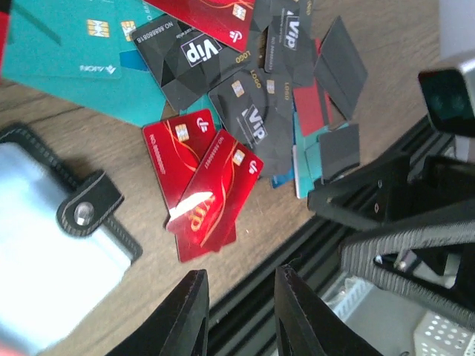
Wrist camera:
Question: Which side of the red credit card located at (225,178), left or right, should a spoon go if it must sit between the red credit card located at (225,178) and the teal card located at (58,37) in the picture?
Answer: Left.

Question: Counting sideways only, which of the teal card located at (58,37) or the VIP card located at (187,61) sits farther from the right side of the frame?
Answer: The teal card.

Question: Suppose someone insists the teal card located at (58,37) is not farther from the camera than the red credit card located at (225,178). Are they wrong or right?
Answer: Right.

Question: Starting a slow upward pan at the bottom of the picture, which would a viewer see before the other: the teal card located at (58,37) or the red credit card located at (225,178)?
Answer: The red credit card.

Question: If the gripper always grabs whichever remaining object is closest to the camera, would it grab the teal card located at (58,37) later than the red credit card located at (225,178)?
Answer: No.

